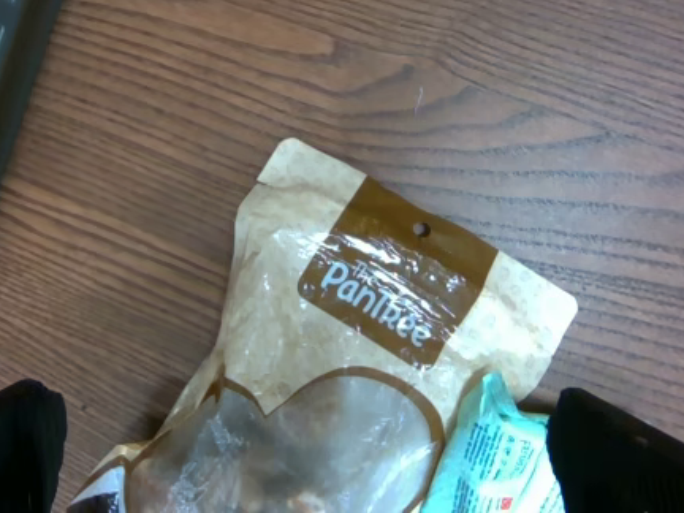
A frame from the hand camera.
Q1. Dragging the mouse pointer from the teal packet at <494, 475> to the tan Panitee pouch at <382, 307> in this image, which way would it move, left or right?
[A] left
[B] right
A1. [A] left

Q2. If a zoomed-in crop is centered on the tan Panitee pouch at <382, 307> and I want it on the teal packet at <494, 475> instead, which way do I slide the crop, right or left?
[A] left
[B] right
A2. [B] right

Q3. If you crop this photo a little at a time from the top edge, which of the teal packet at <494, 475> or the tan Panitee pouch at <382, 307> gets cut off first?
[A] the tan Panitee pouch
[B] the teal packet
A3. [A] the tan Panitee pouch

